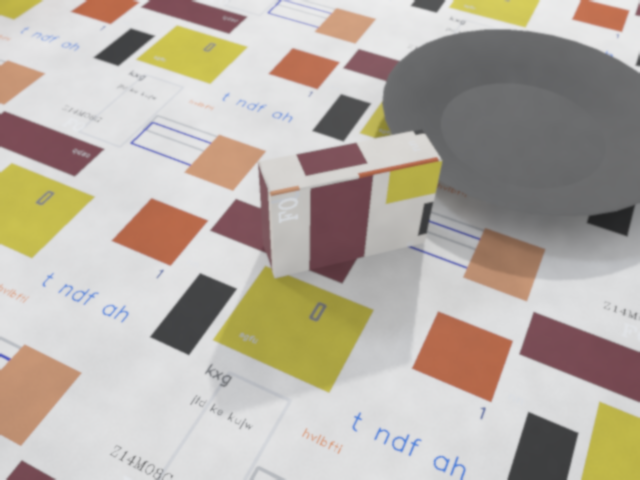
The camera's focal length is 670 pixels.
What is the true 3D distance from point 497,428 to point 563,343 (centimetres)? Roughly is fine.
Roughly 6 centimetres in a straight line.

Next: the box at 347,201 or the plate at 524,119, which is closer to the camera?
The box is nearer.

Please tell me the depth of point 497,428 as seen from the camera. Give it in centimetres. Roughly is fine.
Estimated at 30 centimetres.

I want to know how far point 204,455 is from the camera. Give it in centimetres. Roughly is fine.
The depth is 29 centimetres.

